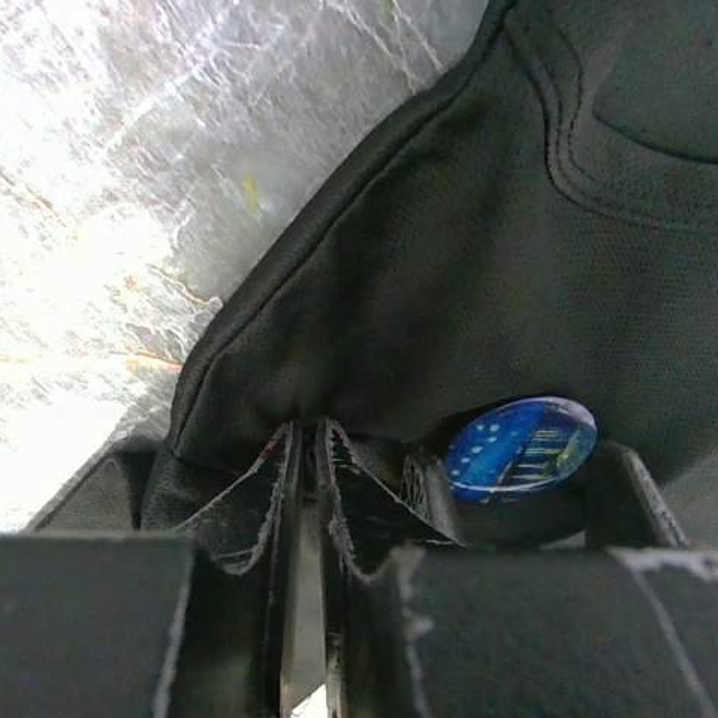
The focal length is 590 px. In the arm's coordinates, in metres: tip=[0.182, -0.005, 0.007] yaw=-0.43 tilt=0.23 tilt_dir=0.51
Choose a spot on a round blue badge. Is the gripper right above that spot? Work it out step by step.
Round blue badge: pixel (525, 445)
Spot straight below the gripper: (307, 435)
Error right in the image ≈ 0.058 m
Error up in the image ≈ -0.006 m
Image right, in the arm's axes = (cos(yaw), sin(yaw)) = (cos(-0.43), sin(-0.43)) = (0.909, -0.417)
Image up, in the arm's axes = (-sin(yaw), cos(yaw)) = (0.417, 0.909)
Move = error right × image right + error up × image up = 0.058 × (0.909, -0.417) + (-0.006) × (0.417, 0.909) = (0.050, -0.030) m
New position = tip + move = (0.182, -0.005) + (0.050, -0.030) = (0.232, -0.035) m
Distance to move = √(0.050² + (-0.030)²) = 0.058 m
Lined up (within 0.02 m)? 0.058 ≥ 0.02, so no
